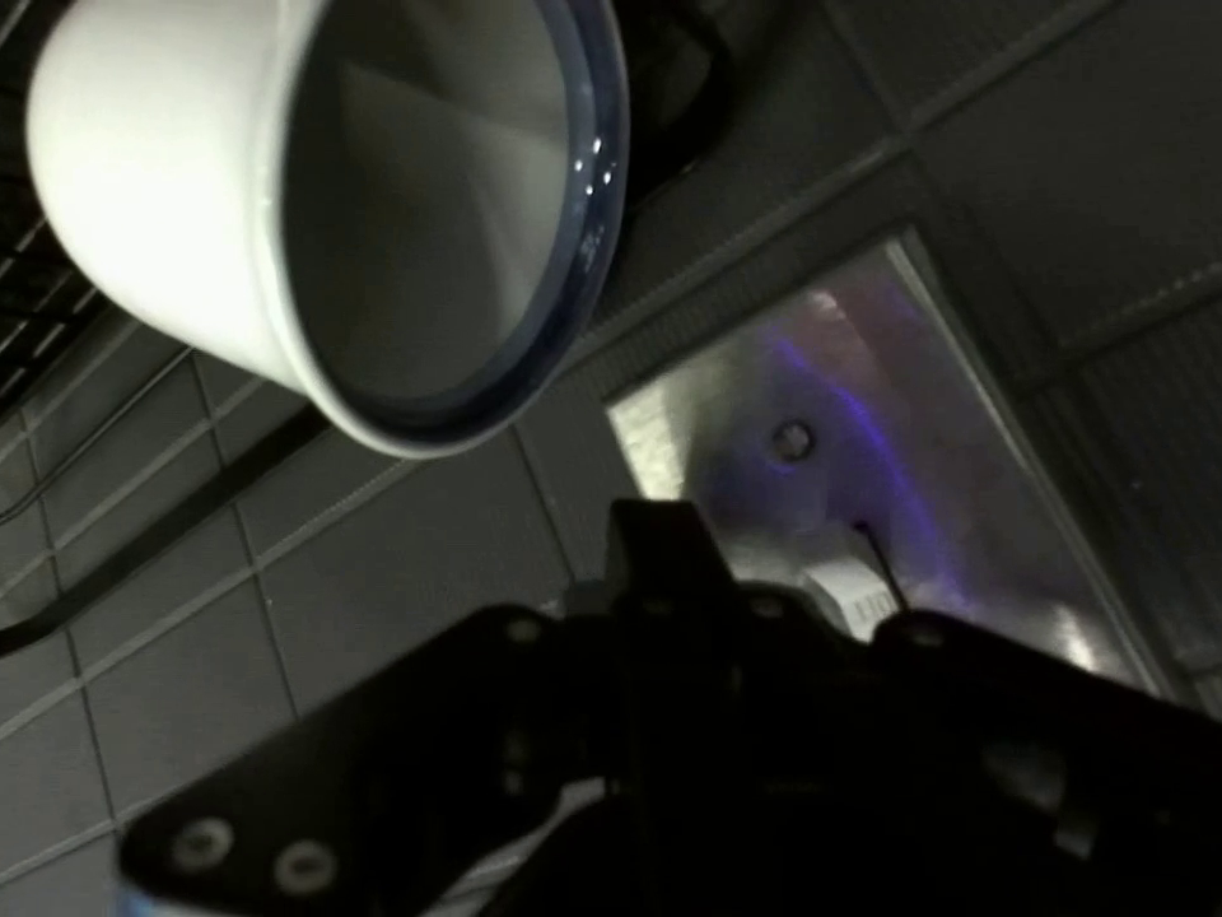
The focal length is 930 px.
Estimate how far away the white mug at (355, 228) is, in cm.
18.1
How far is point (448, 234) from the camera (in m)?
0.189
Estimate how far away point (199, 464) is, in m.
0.288
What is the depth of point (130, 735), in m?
0.307
